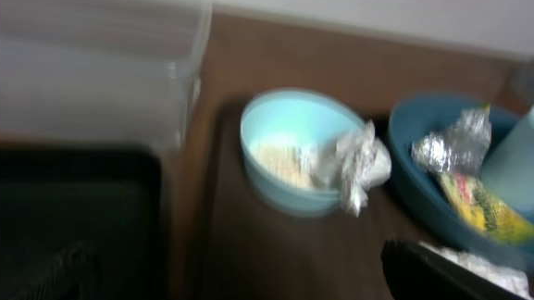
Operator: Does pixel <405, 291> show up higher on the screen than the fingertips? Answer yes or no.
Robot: No.
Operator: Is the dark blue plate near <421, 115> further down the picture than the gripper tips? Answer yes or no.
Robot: No.
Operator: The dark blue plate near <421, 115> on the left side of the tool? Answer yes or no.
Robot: No.
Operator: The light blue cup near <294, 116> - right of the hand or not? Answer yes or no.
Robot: Yes.
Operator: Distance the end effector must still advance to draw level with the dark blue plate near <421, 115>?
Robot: About 258mm, forward only.
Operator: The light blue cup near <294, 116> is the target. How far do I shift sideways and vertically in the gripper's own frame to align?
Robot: It's 58mm right and 37mm down in the gripper's frame.
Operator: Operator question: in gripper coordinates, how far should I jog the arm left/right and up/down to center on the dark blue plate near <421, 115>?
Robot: Go 211mm right and 46mm down.
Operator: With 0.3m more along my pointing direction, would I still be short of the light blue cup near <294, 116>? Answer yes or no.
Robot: No.
